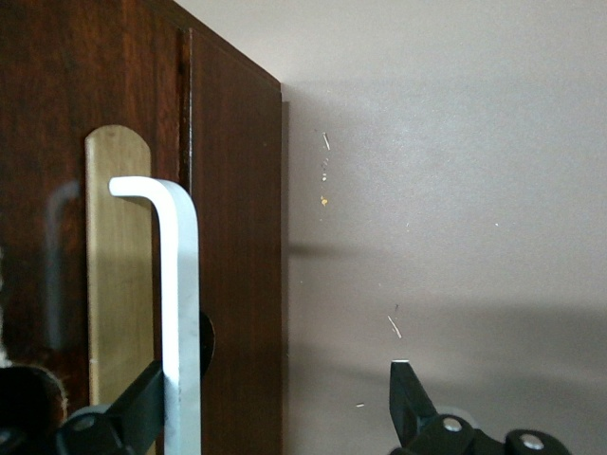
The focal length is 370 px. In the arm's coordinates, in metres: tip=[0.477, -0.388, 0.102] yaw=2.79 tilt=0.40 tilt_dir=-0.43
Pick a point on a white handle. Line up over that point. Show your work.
White handle: pixel (169, 198)
Where the gripper would land: (353, 307)
Error right in the image ≈ -0.026 m
Error up in the image ≈ 0.077 m
Image right, in the arm's axes = (cos(yaw), sin(yaw)) = (cos(2.79), sin(2.79)) = (-0.939, 0.344)
Image up, in the arm's axes = (-sin(yaw), cos(yaw)) = (-0.344, -0.939)
Move = error right * image right + error up * image up = -0.026 * (-0.939, 0.344) + 0.077 * (-0.344, -0.939) = (-0.002, -0.081) m
Target = tip + move = (0.477, -0.388) + (-0.002, -0.081) = (0.475, -0.469) m
Length of the move = sqrt((-0.002)^2 + (-0.081)^2) = 0.081 m
Lined up before the move (within 0.02 m)? 0.081 >= 0.02, so no
